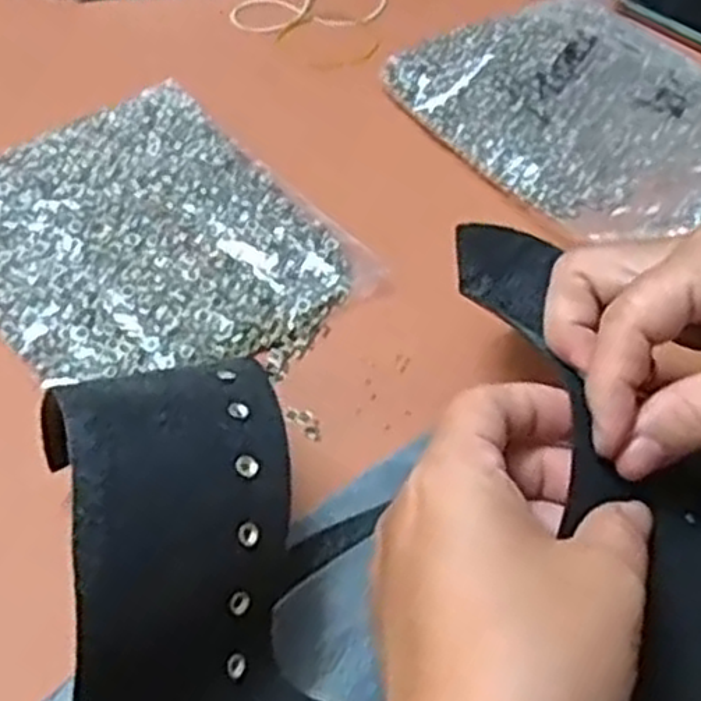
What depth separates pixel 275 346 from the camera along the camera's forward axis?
0.381m

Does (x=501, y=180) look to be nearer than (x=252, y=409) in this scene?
No

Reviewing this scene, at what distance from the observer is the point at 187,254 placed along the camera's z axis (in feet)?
1.299

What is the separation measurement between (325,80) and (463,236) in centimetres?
19.1

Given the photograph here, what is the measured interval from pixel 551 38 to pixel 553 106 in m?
0.047

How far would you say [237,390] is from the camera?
0.276 m

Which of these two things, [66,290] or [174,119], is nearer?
[66,290]

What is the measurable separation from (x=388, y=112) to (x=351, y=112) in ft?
0.066

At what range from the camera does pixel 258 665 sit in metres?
0.263

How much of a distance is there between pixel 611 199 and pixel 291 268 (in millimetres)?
157

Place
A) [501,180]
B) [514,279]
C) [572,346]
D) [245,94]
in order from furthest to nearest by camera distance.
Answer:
[245,94]
[501,180]
[514,279]
[572,346]

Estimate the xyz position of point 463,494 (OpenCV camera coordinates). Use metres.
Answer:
(0.028, 0.035, 0.243)

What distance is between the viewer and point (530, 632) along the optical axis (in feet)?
0.726

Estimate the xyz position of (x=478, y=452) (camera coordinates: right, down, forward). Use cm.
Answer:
(3.4, 2.6, 25.5)

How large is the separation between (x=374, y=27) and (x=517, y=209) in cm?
16.9

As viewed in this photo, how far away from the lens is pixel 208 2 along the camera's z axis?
54.9 cm

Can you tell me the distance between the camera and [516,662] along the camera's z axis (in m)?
0.217

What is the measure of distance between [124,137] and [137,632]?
10.73 inches

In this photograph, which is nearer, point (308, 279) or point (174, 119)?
point (308, 279)

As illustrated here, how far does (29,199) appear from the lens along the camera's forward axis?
41.6 cm

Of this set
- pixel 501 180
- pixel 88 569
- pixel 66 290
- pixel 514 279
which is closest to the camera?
pixel 88 569

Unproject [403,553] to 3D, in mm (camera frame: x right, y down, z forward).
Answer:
(13, 50, 243)

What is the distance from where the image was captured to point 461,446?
0.256 m
